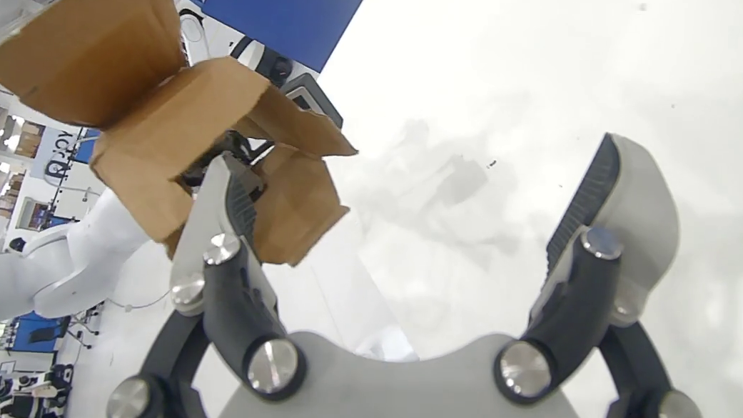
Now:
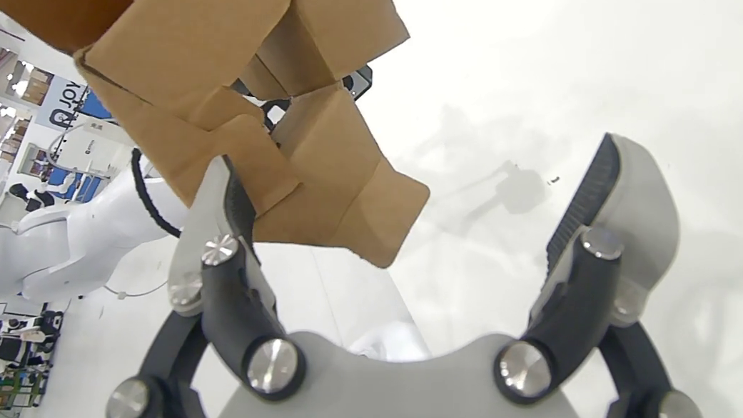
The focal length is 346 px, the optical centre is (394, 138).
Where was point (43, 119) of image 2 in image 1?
[37, 172]
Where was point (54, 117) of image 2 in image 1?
[49, 169]
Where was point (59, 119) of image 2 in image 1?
[54, 170]
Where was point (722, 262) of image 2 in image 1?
hidden
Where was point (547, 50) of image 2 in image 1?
[481, 54]
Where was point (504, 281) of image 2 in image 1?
[458, 261]
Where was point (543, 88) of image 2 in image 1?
[479, 88]
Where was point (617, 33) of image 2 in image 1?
[534, 34]
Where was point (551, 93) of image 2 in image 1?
[485, 91]
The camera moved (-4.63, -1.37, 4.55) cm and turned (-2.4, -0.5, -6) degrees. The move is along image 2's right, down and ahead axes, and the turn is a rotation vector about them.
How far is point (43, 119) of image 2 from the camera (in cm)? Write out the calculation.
Match in image 1: (37, 172)
Lens distortion: too large to triangulate
Estimated depth ≈ 406.7 cm
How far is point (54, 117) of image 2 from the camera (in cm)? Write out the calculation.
Match in image 1: (49, 169)
Lens distortion: too large to triangulate
Estimated depth ≈ 413.0 cm
